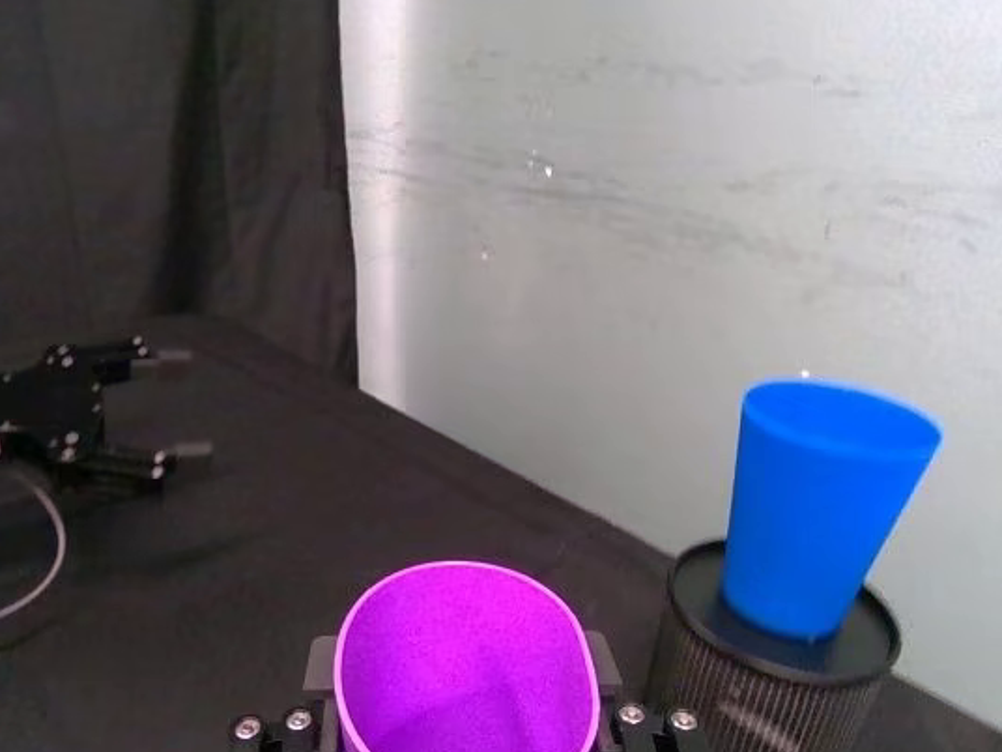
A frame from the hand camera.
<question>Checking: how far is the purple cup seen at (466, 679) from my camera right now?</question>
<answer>Maybe 6.6 inches.</answer>
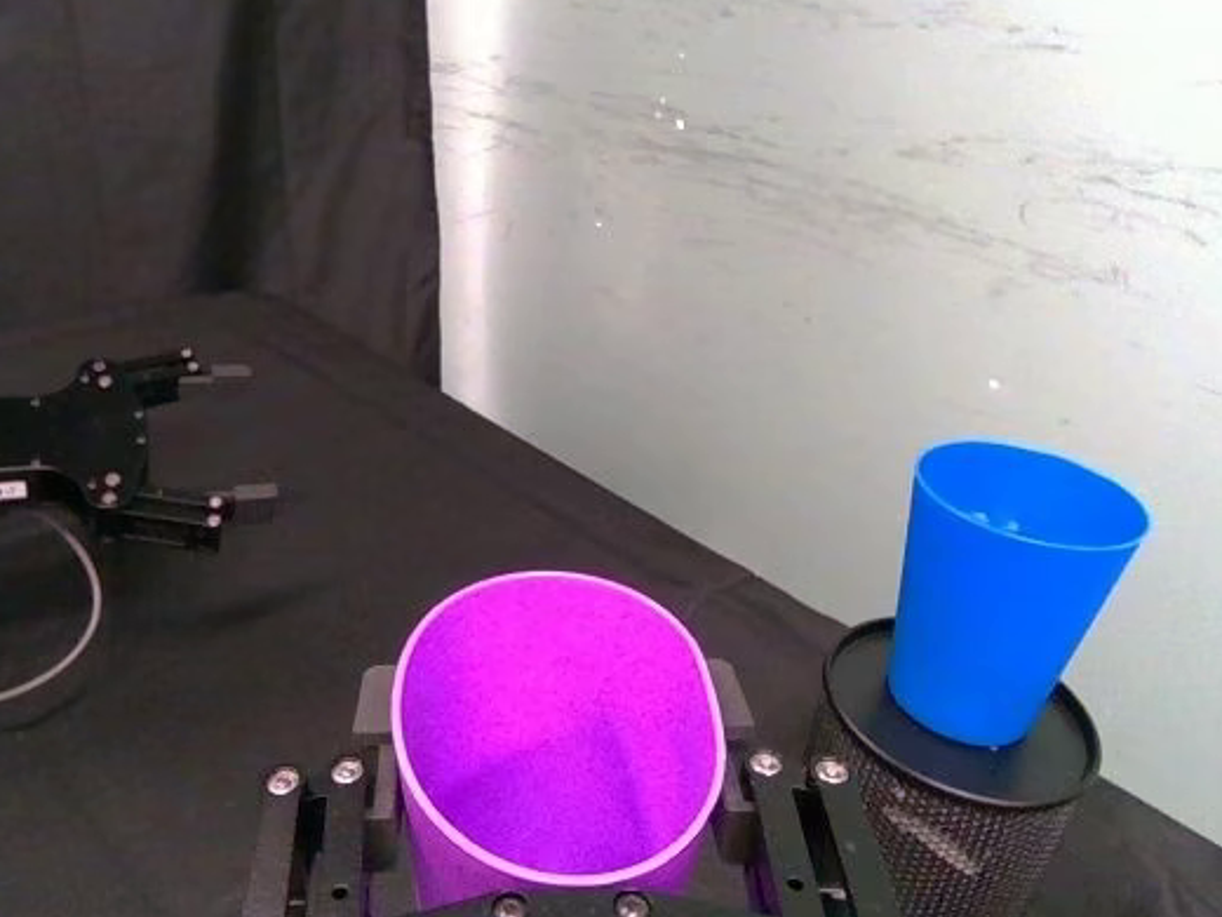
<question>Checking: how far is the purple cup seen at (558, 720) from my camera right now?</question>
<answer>Maybe 6.7 inches.</answer>
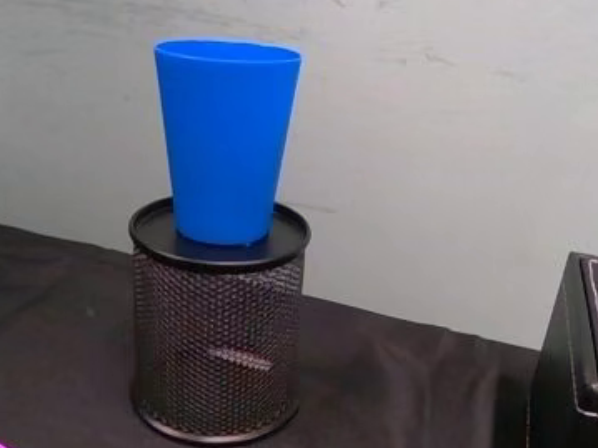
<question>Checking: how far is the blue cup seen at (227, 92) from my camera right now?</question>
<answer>Maybe 10.0 inches.</answer>
